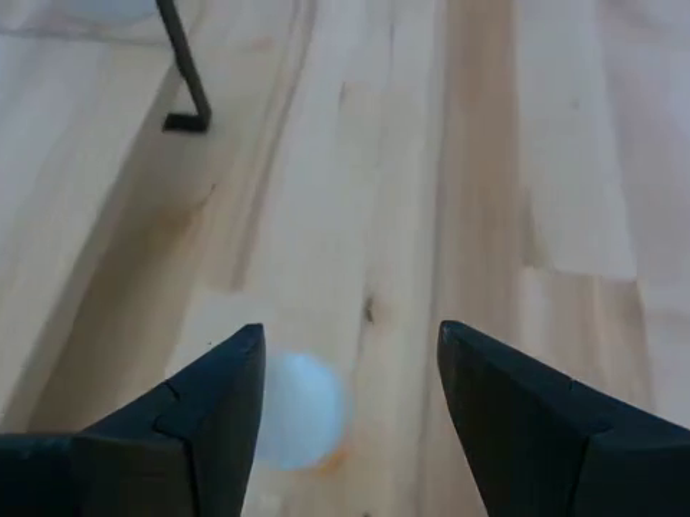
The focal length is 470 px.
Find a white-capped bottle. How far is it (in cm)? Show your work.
Location: (302, 410)
Opposite edges: (300, 470), (312, 355)
Size in pixels = √((312 − 300)² + (470 − 355)²) = 116 px
Real size ≈ 4.1 cm
Distance = focal length × real size ÷ size in pixels = 470 × 4.1 ÷ 116 = 16.6 cm
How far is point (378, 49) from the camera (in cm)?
25.6
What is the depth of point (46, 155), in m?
0.173
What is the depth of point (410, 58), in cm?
25.1
